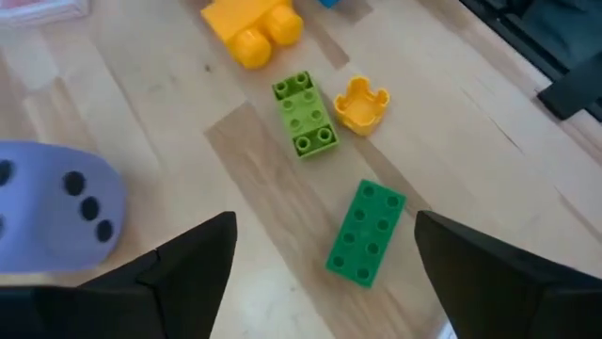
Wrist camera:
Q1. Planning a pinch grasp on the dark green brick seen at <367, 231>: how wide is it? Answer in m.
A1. 0.031

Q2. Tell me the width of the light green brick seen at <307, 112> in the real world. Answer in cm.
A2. 3.2

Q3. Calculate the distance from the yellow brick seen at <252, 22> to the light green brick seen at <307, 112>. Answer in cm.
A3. 8.5

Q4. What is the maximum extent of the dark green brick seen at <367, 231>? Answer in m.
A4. 0.062

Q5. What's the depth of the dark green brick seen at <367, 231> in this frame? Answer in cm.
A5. 19.4

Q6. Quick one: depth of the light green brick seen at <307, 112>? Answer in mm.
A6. 219

